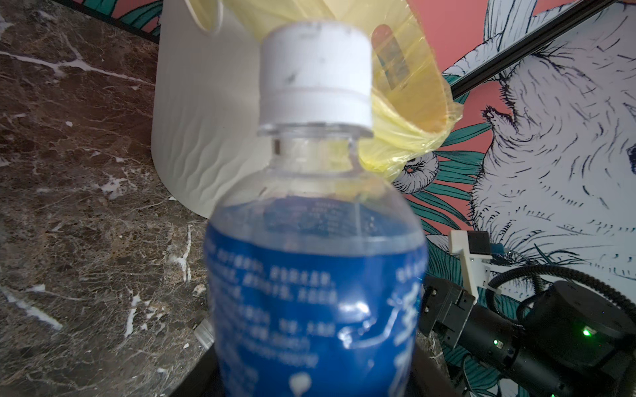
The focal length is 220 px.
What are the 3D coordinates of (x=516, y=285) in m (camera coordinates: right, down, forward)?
(0.514, 0.221, 0.559)

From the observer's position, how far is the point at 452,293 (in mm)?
259

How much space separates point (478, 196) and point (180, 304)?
0.740 meters

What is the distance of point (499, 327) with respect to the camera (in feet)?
0.858

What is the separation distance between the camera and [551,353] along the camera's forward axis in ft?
0.738

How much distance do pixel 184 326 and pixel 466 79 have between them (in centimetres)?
85.4

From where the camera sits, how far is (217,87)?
0.143 m

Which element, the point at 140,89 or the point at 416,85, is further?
the point at 140,89

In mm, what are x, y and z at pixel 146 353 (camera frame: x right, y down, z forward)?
(-182, 168, 246)

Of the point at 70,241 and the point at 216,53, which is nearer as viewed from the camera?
the point at 216,53

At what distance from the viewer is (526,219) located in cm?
55.4

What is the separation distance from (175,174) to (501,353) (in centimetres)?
42.2

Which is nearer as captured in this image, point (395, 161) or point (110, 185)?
point (395, 161)

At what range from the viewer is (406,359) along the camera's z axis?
0.199ft

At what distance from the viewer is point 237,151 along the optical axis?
179mm

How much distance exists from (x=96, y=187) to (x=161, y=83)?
6.47 inches

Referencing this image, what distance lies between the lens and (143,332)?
0.250 metres

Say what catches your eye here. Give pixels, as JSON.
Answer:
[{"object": "white cap", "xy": [315, 72]}]
